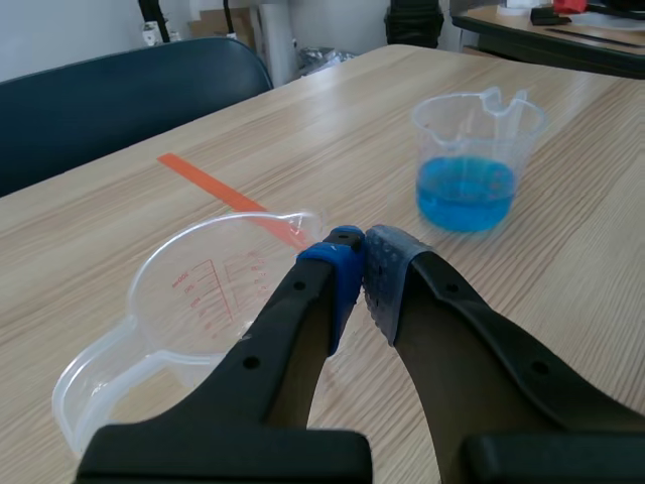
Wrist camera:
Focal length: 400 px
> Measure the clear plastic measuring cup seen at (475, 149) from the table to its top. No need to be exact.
0.09 m
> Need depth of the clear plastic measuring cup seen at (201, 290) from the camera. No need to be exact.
0.22 m
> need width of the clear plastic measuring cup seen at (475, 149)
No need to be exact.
0.08 m
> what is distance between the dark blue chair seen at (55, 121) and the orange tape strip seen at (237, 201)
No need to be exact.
0.33 m
